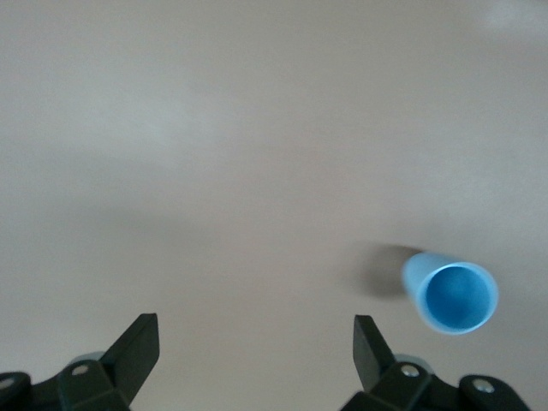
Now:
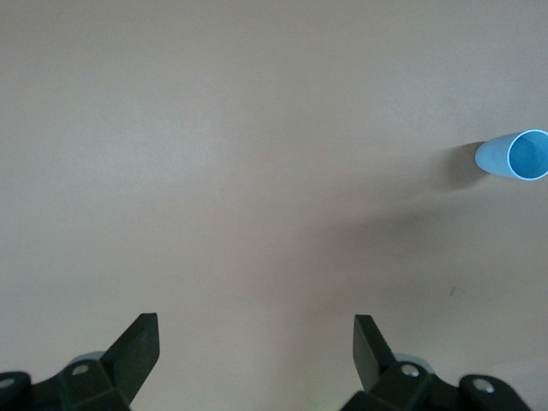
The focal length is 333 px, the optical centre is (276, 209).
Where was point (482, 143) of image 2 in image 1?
[418, 252]
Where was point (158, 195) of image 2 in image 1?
[9, 160]
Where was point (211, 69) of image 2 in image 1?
[117, 34]
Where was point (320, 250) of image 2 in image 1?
[173, 301]
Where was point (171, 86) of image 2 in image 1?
[65, 37]
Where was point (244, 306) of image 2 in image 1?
[64, 328]
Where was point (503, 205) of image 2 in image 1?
[420, 339]
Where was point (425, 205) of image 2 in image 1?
[320, 299]
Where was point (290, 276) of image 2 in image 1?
[128, 317]
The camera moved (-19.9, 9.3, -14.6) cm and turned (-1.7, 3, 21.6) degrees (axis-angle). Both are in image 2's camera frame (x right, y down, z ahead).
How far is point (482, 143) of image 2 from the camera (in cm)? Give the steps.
Same point in image 1: (418, 252)
Lens distortion: small
With the camera's turn undone = (418, 252) rotated by (1.7, -3, -21.6) degrees = (402, 191)
Shift in x = 402 - 482 = -80 px
Pixels from centre = 402 - 276 = 126 px
Depth = (focal length * move right - pixels from centre * move ahead) / shift = (333 * (-19.9) - 126 * (-14.6)) / (-80) = (-6626.7 - (-1839.6)) / (-80) = -4787.1 / (-80) = 59.8 cm
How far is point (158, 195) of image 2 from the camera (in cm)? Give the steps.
Same point in image 1: (9, 160)
Lens distortion: small
With the camera's turn undone = (9, 160) rotated by (1.7, -3, -21.6) degrees = (-22, 258)
Shift in x = -22 - 158 = -180 px
Pixels from centre = -22 - 276 = -298 px
Depth = (focal length * move right - pixels from centre * move ahead) / shift = (333 * (-19.9) - (-298) * (-14.6)) / (-180) = (-6626.7 - 4350.8) / (-180) = -10977.5 / (-180) = 61.0 cm
